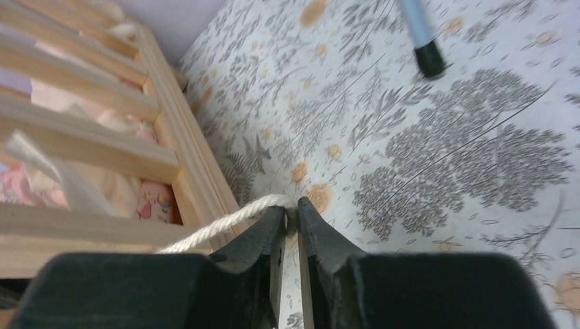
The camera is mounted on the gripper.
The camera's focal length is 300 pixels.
What's the distance from my viewpoint to pixel [239, 201]?

36.3 cm.

Which is nearer to the camera, would you say: pixel [539, 110] or pixel [304, 122]?

Pixel [539, 110].

Which is nearest the camera out of pixel [456, 195] and pixel [269, 31]?

Pixel [456, 195].

How far is it from pixel [269, 31] over to pixel [228, 75]?

9.7 cm.

